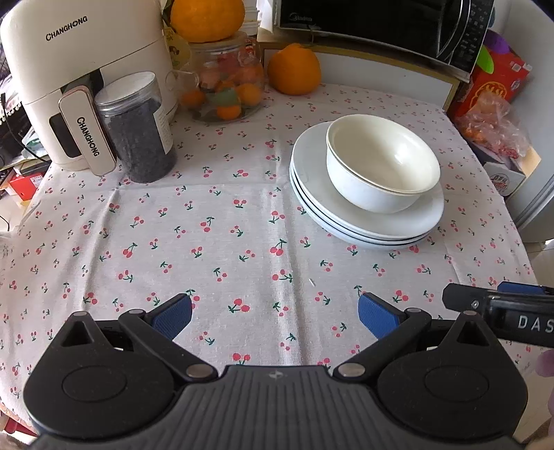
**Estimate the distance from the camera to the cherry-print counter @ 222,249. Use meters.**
It's roughly 0.236 meters from the lens.

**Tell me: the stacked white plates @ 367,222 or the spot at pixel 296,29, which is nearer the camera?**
Closer: the stacked white plates @ 367,222

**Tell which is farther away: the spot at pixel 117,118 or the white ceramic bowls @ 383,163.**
The white ceramic bowls @ 383,163 are further.

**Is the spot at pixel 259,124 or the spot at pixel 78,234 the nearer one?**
The spot at pixel 78,234 is in front.

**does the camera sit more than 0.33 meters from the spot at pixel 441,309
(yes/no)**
No

